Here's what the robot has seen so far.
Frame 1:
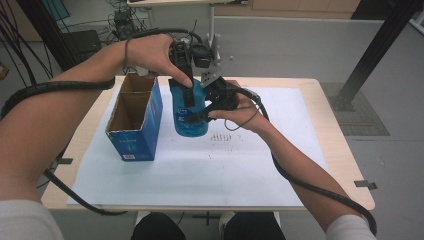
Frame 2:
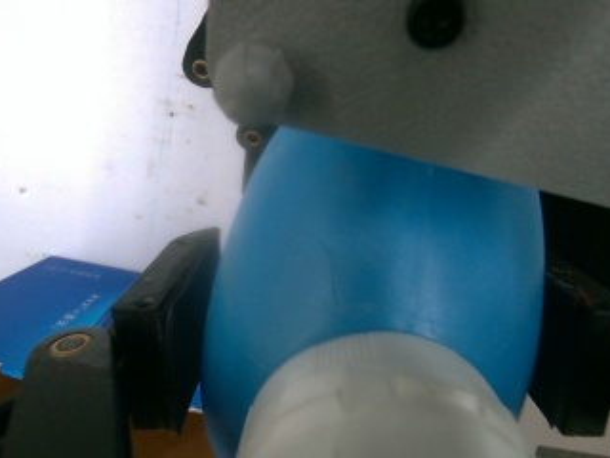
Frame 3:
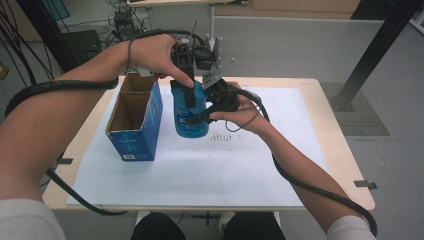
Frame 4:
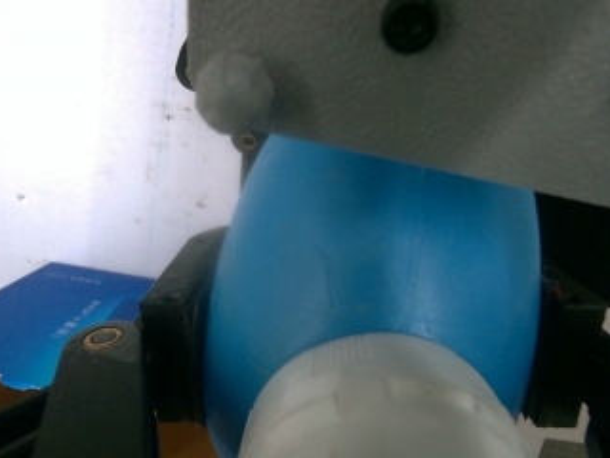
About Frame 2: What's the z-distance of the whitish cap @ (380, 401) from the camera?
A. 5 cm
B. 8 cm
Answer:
A
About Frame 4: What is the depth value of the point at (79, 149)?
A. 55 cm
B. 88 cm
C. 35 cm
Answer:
C
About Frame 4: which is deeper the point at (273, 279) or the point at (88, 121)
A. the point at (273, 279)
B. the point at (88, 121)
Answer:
B
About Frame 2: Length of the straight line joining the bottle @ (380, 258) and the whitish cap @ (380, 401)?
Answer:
2 cm.
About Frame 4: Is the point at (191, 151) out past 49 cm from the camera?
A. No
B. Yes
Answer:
A
